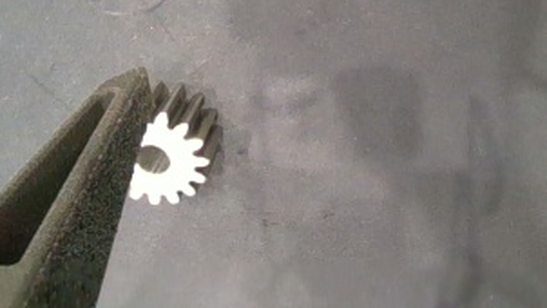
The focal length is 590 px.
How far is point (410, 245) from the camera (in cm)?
31.6
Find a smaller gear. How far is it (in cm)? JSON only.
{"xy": [182, 133], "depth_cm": 25.6}
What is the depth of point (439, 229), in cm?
31.0
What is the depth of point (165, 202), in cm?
31.2
